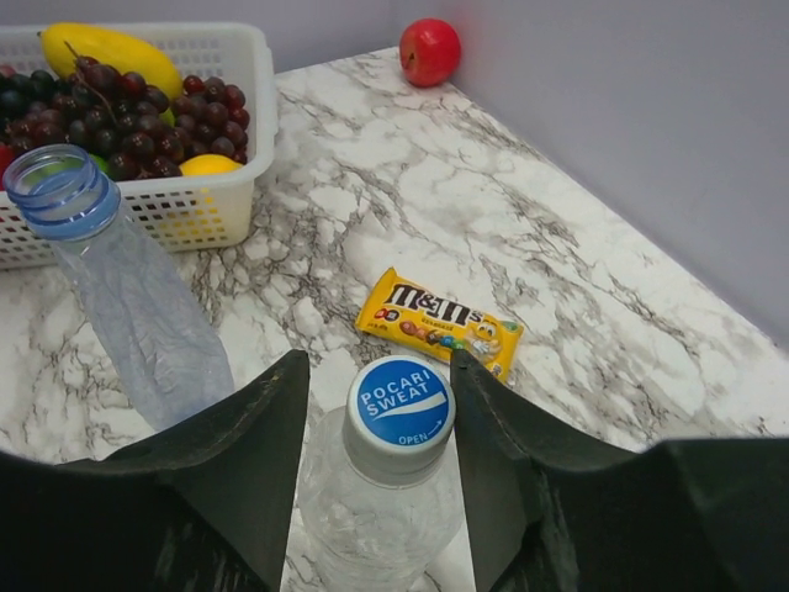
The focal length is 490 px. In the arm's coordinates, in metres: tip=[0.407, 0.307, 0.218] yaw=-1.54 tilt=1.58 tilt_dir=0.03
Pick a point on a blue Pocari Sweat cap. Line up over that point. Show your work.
Blue Pocari Sweat cap: at (400, 401)
Where the gripper would land: (359, 538)
Offset right in the picture ≈ 0.005 m
Offset up in the picture ≈ -0.021 m (measured in the arm's xy plane; from this camera angle, the point appears above the landing spot)
Picture right, in the arm's axes = (cos(yaw), sin(yaw)) = (cos(-1.54), sin(-1.54)) = (0.031, -1.000)
Picture up, in the arm's axes = (-sin(yaw), cos(yaw)) = (1.000, 0.031)
Move = offset right × picture right + offset up × picture up = 0.005 × (0.031, -1.000) + (-0.021) × (1.000, 0.031) = (-0.021, -0.006) m
Target = tip + move = (0.407, 0.307) + (-0.021, -0.006) = (0.386, 0.301) m
Distance to move = √((-0.021)² + (-0.006)²) = 0.022 m
Lined up before the move (within 0.02 m)? 0.022 ≥ 0.02, so no
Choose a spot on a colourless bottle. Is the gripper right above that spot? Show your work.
Colourless bottle: at (382, 512)
Where the gripper would land: (359, 538)
Offset right in the picture ≈ 0.004 m
Offset up in the picture ≈ -0.037 m (measured in the arm's xy plane; from this camera angle, the point appears above the landing spot)
Picture right, in the arm's axes = (cos(yaw), sin(yaw)) = (cos(-1.54), sin(-1.54)) = (0.031, -1.000)
Picture up, in the arm's axes = (-sin(yaw), cos(yaw)) = (1.000, 0.031)
Move = offset right × picture right + offset up × picture up = 0.004 × (0.031, -1.000) + (-0.037) × (1.000, 0.031) = (-0.037, -0.005) m
Target = tip + move = (0.407, 0.307) + (-0.037, -0.005) = (0.370, 0.302) m
Distance to move = √((-0.037)² + (-0.005)²) = 0.037 m
Lined up (within 0.02 m)? 0.037 ≥ 0.02, so no
